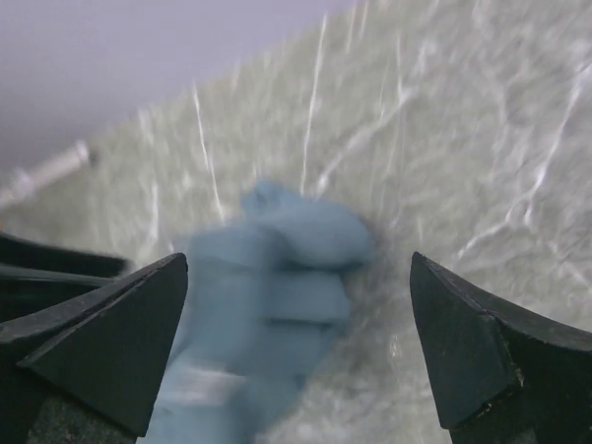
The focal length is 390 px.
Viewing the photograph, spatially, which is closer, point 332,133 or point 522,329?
point 522,329

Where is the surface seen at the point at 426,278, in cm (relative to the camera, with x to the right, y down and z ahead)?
(4.3, 1.9, 12.6)

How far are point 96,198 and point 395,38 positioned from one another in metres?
0.53

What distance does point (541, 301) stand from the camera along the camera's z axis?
0.31 meters

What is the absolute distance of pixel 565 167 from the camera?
336 mm

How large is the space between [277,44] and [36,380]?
59.3cm

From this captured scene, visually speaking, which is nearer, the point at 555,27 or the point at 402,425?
the point at 402,425

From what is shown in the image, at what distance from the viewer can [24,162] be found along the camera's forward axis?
0.82 meters

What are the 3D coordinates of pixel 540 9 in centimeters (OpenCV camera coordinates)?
(26.5, -23.1, 40.2)

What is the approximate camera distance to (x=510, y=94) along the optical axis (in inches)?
15.12

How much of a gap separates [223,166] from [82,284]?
0.35 m

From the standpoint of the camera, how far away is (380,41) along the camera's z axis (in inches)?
19.31

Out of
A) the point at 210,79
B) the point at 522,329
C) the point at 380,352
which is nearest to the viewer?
the point at 522,329

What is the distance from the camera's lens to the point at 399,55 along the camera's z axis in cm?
46.9

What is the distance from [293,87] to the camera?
0.53 meters

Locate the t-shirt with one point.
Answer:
(283, 278)

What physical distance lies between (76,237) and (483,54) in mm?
643

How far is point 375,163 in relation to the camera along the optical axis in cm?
42.9
